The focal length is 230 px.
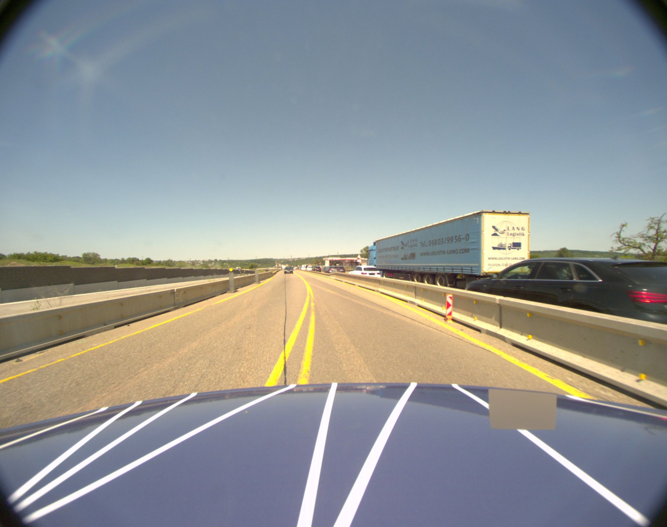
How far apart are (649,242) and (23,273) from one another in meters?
87.7

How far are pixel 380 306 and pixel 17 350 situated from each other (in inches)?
345

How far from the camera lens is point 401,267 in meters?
18.4

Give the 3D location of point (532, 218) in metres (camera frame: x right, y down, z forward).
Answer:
(8.90, -2.14, 10.54)

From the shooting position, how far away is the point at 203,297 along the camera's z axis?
11.1 m

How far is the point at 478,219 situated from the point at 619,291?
7992 mm

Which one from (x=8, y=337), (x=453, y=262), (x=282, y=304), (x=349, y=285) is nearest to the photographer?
(x=8, y=337)

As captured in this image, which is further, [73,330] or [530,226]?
[530,226]

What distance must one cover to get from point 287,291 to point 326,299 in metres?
4.37

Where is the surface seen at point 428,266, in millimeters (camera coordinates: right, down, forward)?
(5924, 28, 14850)

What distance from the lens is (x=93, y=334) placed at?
5762 mm

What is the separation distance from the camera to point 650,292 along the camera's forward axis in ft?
10.5

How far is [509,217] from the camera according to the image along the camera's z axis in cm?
1033

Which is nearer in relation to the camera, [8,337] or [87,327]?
[8,337]

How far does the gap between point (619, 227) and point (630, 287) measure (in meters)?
49.3

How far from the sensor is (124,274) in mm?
51414

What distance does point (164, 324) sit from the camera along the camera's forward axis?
7217mm

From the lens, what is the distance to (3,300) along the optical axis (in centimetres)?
2943

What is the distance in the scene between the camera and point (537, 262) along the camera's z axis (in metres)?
10.5

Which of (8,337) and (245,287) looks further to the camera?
(245,287)

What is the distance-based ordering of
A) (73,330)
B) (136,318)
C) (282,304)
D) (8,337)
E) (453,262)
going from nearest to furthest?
(8,337)
(73,330)
(136,318)
(282,304)
(453,262)

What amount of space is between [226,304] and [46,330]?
5697mm

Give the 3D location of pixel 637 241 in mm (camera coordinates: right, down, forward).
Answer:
(44733, -3589, 34605)
